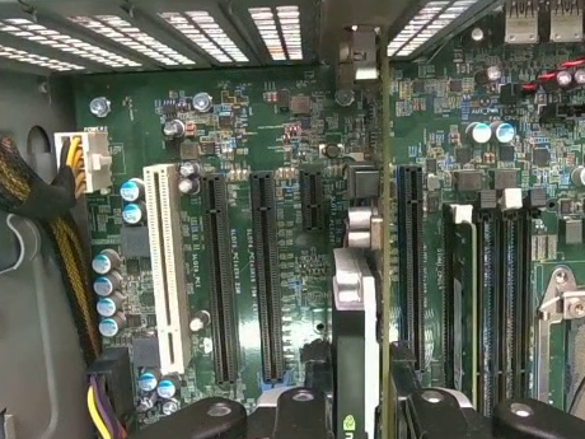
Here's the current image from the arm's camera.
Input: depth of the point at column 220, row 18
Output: ~12.1cm.
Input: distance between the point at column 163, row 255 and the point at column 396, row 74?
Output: ~12.1cm.
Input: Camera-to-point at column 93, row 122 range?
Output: ~21.1cm.
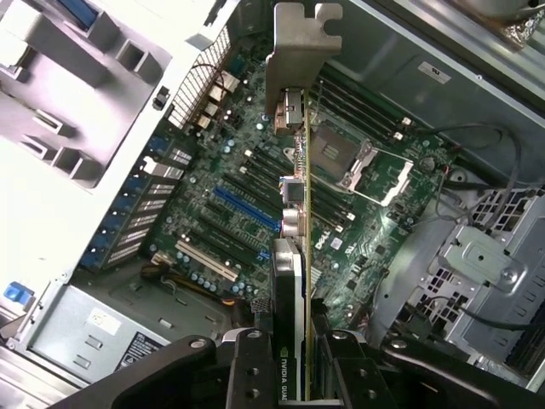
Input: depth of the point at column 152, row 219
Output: ~40.1cm.
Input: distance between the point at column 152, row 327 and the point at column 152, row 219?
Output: ~14.7cm.
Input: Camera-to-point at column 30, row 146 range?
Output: ~41.2cm.
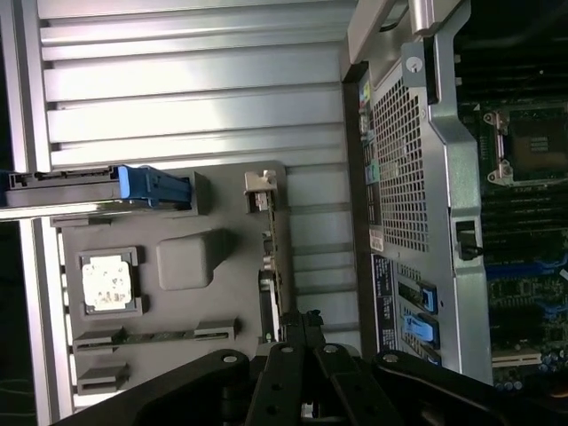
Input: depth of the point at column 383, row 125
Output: ~26.6cm.
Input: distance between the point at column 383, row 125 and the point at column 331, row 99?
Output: ~9.2cm.
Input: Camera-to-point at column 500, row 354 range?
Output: ~32.1cm.
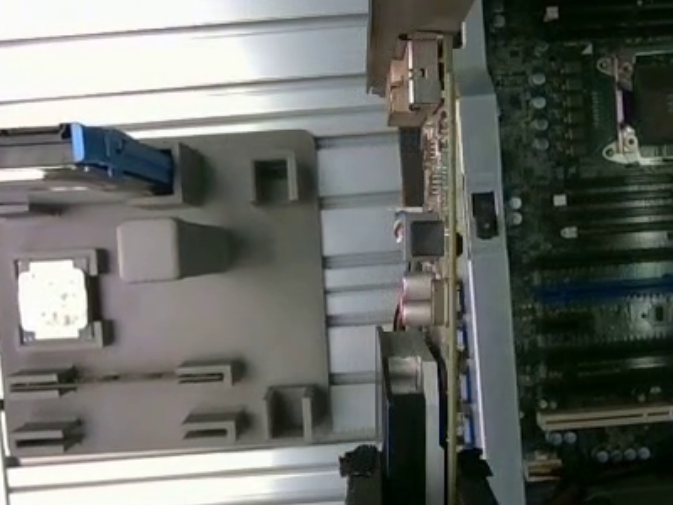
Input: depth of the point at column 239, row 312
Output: ~44.8cm.
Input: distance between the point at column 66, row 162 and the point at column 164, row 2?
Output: ~20.1cm.
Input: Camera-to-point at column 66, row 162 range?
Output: ~29.9cm.
